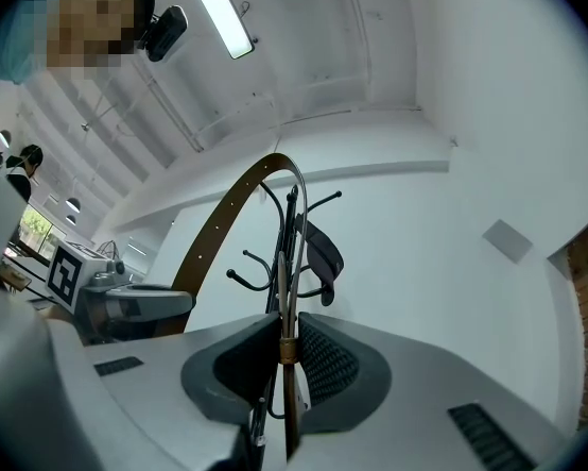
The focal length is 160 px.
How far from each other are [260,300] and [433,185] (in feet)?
3.653

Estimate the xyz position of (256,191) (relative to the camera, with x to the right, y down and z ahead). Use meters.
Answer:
(-0.279, -0.324, 1.148)

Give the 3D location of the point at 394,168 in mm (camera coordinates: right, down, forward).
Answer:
(620, -409, 857)

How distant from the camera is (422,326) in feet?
1.477

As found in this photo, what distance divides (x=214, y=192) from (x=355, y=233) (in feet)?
3.802

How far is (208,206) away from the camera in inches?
50.38

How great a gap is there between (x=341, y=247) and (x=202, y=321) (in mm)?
808

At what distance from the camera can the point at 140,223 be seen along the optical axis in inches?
75.56

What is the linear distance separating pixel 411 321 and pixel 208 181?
72.50 inches

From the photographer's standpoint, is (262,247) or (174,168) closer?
(262,247)

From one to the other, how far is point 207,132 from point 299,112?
1431 mm

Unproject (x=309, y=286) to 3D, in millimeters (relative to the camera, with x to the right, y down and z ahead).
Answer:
(67, 221, 676)

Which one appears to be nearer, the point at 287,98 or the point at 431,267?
the point at 431,267

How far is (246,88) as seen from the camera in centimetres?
147.6

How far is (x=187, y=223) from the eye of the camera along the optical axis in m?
1.262

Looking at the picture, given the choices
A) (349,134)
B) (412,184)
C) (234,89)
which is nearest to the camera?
(412,184)

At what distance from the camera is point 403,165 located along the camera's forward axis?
2.705ft

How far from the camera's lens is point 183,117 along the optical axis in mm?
1701

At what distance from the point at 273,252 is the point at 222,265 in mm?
328

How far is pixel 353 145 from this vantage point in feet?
3.398

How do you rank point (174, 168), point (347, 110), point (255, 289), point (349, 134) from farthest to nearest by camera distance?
point (174, 168), point (347, 110), point (349, 134), point (255, 289)

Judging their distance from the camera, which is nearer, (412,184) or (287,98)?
(412,184)

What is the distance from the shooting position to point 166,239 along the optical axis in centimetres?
126.8
